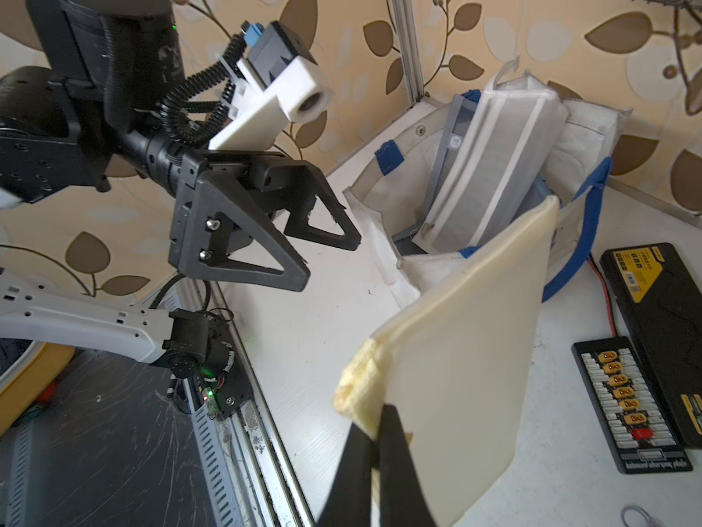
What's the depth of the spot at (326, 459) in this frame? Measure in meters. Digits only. 0.459
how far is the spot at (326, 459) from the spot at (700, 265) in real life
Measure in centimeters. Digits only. 60.9
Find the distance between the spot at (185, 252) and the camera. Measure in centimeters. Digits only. 19.5
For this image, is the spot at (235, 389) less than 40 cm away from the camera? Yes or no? no
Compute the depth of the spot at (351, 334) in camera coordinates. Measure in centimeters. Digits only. 54.9
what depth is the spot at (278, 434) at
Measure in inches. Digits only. 20.1
